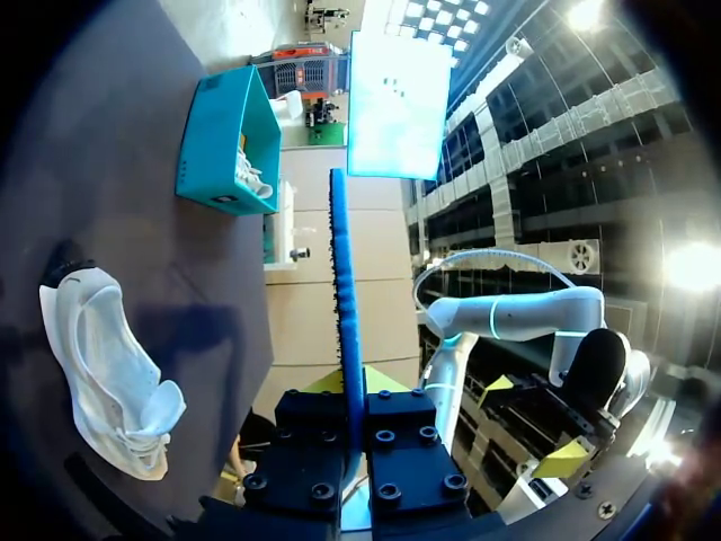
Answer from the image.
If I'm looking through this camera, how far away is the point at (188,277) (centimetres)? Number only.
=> 41.4
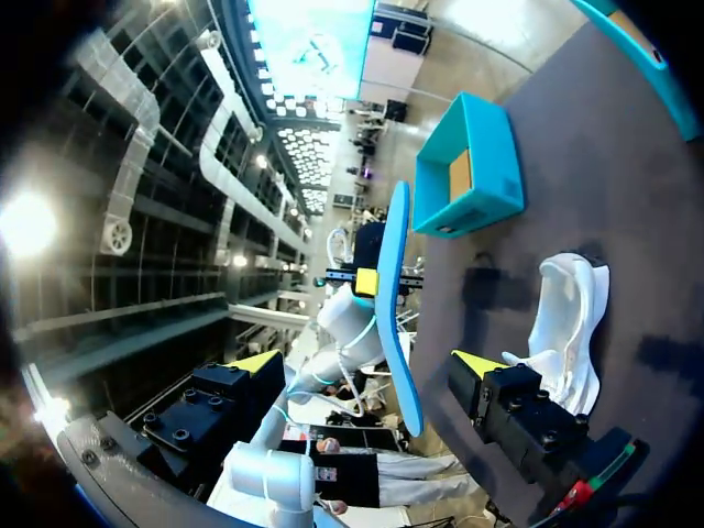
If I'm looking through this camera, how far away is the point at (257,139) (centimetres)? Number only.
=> 582.6
